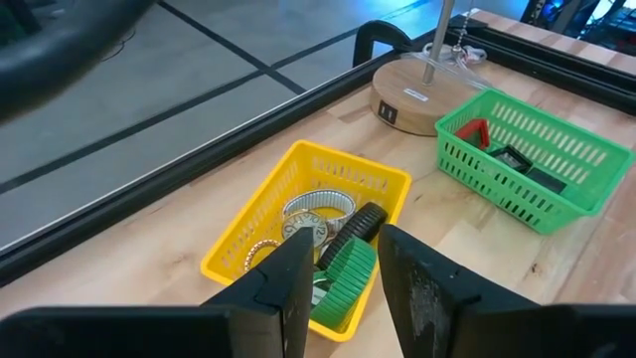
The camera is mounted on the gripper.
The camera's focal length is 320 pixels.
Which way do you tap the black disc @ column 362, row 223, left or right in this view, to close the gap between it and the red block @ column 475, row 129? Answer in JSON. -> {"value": "right"}
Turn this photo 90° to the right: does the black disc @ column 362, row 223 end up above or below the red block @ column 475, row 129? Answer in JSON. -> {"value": "above"}
